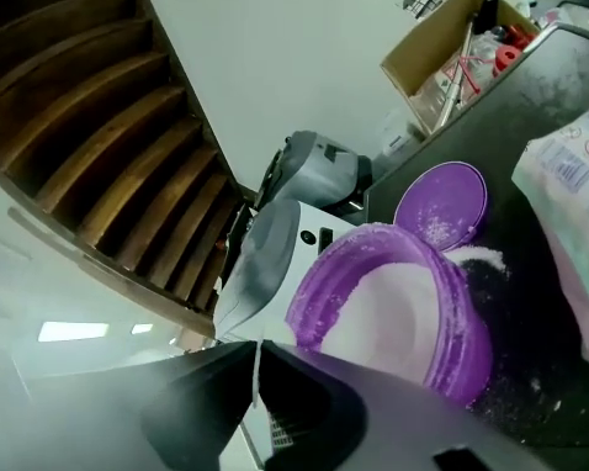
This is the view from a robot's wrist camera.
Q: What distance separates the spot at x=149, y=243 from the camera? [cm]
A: Depth: 94 cm.
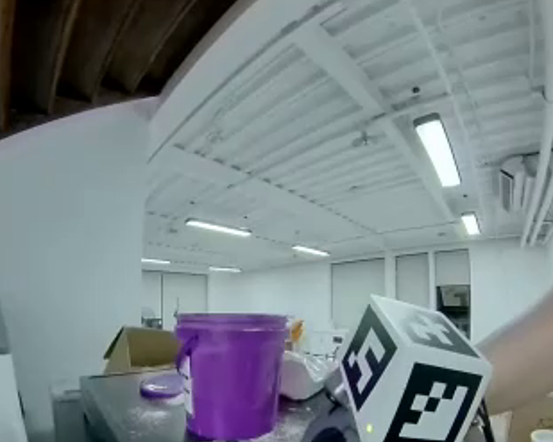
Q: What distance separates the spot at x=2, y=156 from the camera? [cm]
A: Depth: 103 cm.
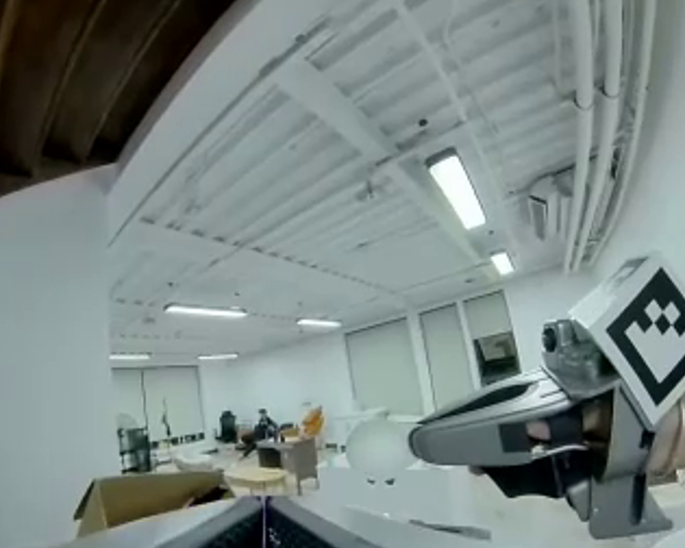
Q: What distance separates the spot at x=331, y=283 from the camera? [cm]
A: Depth: 435 cm.
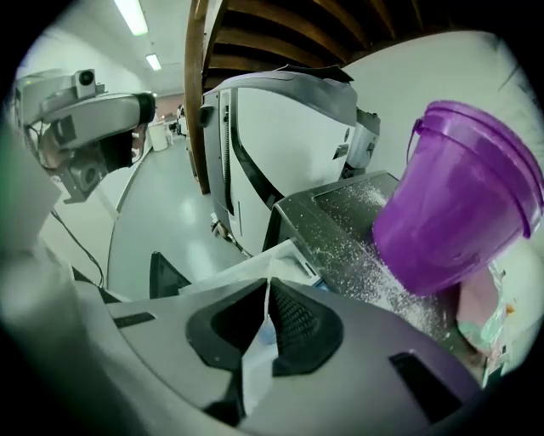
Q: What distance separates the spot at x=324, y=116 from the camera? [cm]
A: Depth: 26 cm.
